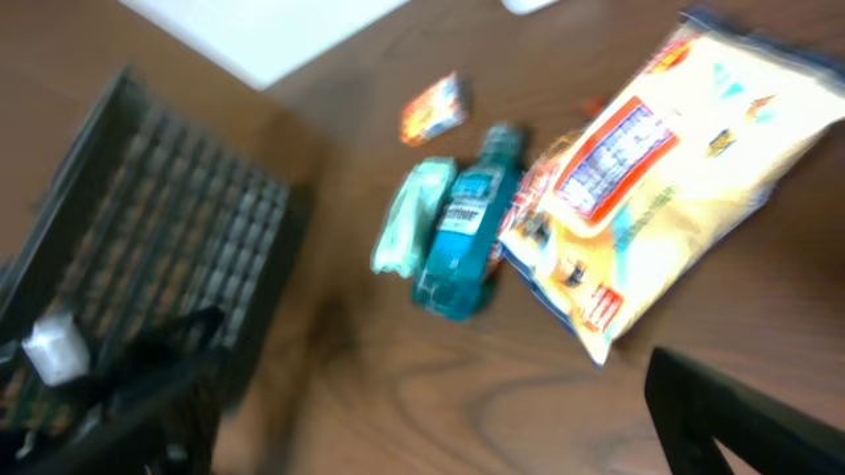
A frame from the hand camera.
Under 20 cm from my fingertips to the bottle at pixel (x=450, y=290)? No.
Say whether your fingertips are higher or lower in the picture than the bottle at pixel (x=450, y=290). Lower.
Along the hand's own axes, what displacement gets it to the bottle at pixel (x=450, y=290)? 2.4 cm to the right; 11.1 cm down; 22.2 cm forward.
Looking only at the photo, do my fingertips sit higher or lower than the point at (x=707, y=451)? Higher.
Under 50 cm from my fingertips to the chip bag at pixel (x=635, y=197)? Yes.
